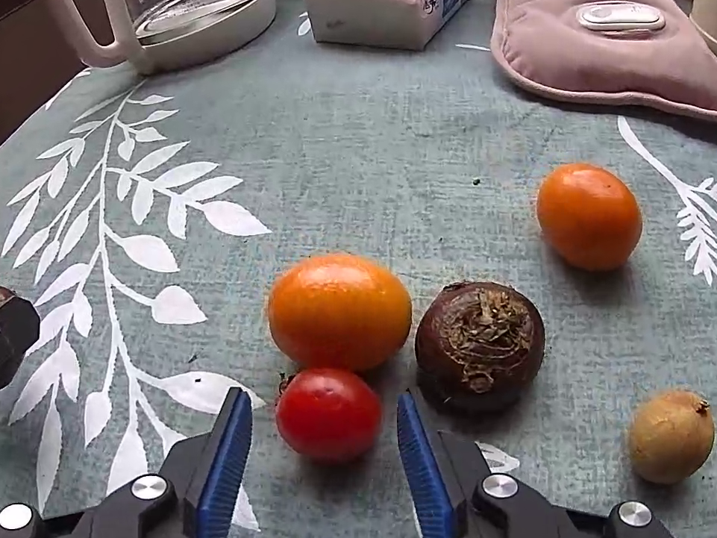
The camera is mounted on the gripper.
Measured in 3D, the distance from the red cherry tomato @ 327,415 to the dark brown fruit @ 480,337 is 48 mm.
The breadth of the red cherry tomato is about 29 mm.
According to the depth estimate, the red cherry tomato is 118 mm from the camera.
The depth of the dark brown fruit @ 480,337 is 124 mm.
